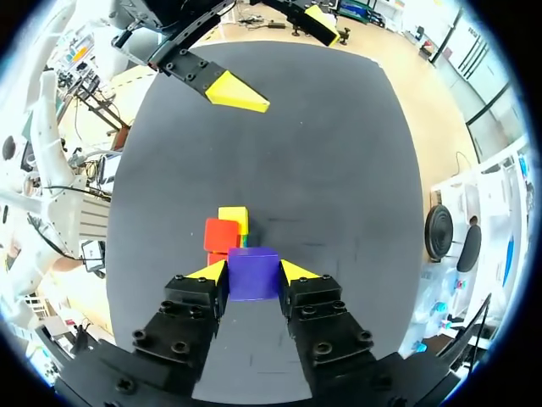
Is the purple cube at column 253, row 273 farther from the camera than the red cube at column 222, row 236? nope
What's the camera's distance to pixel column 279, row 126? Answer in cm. 30.7 cm
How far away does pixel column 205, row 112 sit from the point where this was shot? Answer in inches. 12.7 in
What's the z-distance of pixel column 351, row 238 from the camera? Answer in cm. 26.2 cm
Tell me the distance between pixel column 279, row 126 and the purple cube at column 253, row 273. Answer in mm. 278 mm
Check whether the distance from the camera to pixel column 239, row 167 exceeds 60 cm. nope
